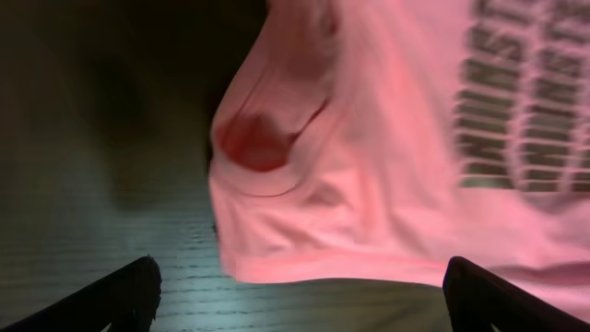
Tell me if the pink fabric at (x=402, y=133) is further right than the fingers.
Yes.
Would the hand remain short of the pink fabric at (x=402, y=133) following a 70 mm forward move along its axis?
Yes.
